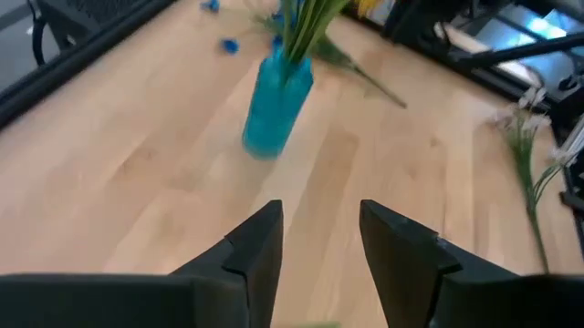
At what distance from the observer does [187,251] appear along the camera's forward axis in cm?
28.3

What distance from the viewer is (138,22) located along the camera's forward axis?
39.9 cm

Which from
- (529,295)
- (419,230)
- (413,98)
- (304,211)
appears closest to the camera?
(529,295)

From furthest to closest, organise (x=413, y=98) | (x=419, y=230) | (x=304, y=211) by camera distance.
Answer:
(x=413, y=98)
(x=304, y=211)
(x=419, y=230)

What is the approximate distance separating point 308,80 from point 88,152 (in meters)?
0.24

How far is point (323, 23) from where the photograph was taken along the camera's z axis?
234 mm

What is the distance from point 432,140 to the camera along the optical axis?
0.47m

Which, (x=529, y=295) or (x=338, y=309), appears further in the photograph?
(x=338, y=309)

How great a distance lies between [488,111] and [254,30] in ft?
1.50

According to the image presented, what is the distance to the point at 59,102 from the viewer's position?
12.61 inches

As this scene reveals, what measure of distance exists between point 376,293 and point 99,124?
0.35 m

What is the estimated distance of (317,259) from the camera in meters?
0.32

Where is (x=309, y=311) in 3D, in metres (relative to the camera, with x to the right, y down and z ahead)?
(0.015, 0.140, 0.287)

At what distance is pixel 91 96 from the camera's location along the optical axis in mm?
335

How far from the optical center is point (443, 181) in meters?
0.43

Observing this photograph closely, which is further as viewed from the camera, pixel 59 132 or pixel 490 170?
pixel 490 170

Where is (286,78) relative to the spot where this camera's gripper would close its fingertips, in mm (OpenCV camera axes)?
(-18, -100, 161)

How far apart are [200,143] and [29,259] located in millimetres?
183

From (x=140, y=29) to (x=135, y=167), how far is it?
0.22 meters

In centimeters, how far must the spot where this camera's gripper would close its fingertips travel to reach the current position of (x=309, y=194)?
24.4

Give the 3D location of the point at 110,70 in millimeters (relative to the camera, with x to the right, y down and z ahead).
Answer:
(-226, -119, 360)

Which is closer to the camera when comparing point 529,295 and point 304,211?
point 529,295

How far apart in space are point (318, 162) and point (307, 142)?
0.105 feet

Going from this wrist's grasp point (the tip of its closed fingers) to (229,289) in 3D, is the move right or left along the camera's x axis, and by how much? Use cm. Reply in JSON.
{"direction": "left", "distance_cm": 2.0}

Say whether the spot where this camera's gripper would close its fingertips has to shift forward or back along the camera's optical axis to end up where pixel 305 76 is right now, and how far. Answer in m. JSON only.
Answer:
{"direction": "forward", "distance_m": 0.166}

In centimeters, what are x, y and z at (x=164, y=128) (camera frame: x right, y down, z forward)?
(-15.0, -4.5, 34.1)

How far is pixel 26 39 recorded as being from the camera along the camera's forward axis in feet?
4.04
